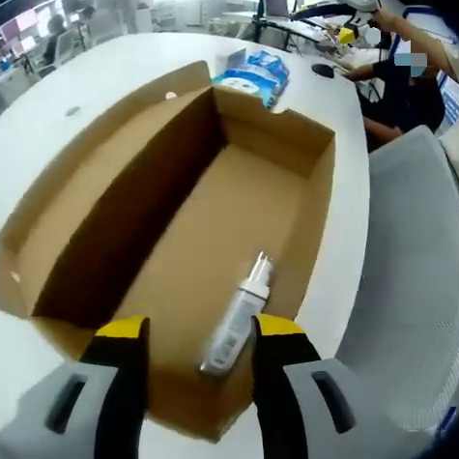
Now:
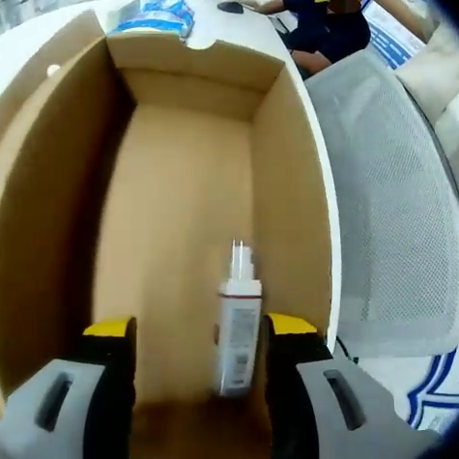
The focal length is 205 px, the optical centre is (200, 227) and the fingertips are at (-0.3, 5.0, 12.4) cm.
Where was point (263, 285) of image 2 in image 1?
[270, 292]
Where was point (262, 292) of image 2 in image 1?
[268, 296]
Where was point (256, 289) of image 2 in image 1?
[264, 293]
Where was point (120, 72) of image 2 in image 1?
[219, 116]
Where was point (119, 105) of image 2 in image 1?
[212, 140]
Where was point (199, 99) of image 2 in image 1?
[270, 151]
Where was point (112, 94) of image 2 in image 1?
[209, 130]
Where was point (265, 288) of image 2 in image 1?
[271, 294]
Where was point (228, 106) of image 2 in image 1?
[291, 162]
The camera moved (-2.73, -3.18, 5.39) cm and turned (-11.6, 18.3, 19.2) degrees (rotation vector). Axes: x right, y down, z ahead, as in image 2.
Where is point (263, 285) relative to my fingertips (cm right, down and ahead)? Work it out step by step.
Match in image 1: (270, 292)
Lens distortion: too large to triangulate
Depth ~ 13.9 cm
Right of the camera ~ 4.5 cm
Down from the camera ~ 4.2 cm
From the fingertips = (right, down, depth) - fingertips = (4.5, 4.2, 13.9) - (-0.3, 5.0, 12.4) = (4.8, -0.8, 1.5) cm
Would the fingertips close on that exact spot? maybe
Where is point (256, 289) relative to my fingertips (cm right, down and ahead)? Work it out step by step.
Match in image 1: (264, 293)
Lens distortion: small
Without the rotation = (264, 293) rotated by (11.6, -18.3, -19.2) degrees = (206, 236)
Shift in y = 236 - 289 = -53 px
Pixels from centre = 236 - 227 = 9 px
Depth = (focal length * move down - pixels from centre * move ahead) / shift = (205 * (-3.18) - 9 * 5.39) / (-53) = (-651.9 - 48.51) / (-53) = -700.41 / (-53) = 13.2 cm
Right of the camera ~ 3.8 cm
Down from the camera ~ 4.3 cm
From the fingertips = (right, down, depth) - fingertips = (3.8, 4.3, 13.2) - (-0.3, 5.0, 12.4) = (4.1, -0.7, 0.8) cm
Would the fingertips close on that exact spot? maybe
